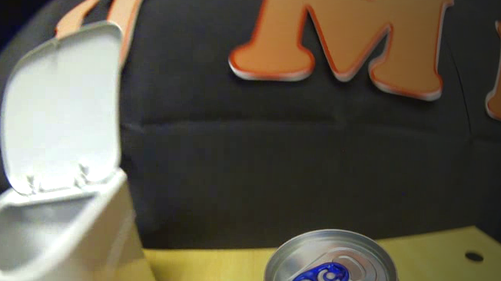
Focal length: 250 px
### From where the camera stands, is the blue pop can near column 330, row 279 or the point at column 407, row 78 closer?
the blue pop can near column 330, row 279

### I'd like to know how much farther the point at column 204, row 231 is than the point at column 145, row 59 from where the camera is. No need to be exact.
roughly 75 mm

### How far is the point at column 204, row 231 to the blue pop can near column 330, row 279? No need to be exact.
roughly 428 mm

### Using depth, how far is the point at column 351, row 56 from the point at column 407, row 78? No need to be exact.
roughly 118 mm

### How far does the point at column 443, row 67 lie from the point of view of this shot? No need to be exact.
roughly 364 mm

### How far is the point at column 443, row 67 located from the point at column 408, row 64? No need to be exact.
roughly 89 mm

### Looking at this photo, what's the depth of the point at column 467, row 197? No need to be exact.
roughly 430 mm

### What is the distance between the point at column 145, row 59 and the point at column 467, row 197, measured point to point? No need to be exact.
roughly 800 mm

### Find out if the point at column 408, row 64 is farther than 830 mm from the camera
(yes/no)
no

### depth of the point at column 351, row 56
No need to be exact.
roughly 370 mm

